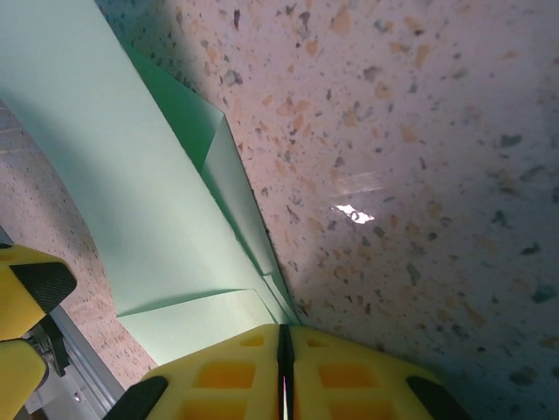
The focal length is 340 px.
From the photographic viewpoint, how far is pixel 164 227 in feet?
0.375

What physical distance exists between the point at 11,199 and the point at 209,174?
0.904 ft

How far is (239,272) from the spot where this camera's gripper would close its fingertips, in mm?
22

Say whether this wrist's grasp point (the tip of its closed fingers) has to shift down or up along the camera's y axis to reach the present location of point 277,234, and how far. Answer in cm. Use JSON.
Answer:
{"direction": "up", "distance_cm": 2.9}

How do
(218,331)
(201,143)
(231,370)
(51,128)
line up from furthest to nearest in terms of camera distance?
(51,128), (218,331), (201,143), (231,370)

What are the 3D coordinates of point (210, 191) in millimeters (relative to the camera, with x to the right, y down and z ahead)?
(-19, -6, 93)

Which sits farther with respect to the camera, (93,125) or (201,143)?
(93,125)

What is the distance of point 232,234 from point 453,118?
6.0cm

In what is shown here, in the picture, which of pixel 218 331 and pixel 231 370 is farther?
pixel 218 331

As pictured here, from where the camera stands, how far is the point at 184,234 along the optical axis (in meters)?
0.107

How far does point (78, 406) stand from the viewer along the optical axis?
38.9cm

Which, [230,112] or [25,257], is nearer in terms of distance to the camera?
[230,112]

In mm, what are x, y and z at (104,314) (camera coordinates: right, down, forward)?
(-108, 62, 207)

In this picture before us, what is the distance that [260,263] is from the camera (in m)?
0.089

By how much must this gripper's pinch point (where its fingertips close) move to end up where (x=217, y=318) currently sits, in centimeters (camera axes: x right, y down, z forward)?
(-2.2, 0.0, 1.9)

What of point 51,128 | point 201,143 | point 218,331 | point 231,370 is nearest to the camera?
point 231,370

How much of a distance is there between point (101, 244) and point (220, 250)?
0.083m

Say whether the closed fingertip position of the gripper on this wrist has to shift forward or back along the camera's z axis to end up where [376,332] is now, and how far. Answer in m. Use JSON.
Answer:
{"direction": "back", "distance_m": 0.019}

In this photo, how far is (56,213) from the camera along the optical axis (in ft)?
0.675

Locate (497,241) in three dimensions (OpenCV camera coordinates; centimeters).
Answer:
(3.4, 0.4, 5.3)

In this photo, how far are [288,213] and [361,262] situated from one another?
2.0cm

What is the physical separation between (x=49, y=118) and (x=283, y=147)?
0.384ft

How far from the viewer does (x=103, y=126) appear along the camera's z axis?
117 mm

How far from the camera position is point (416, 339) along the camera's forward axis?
6.8cm

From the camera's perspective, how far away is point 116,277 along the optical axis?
0.155 m

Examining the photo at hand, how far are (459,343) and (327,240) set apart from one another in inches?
1.25

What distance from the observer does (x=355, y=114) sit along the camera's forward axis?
61 mm
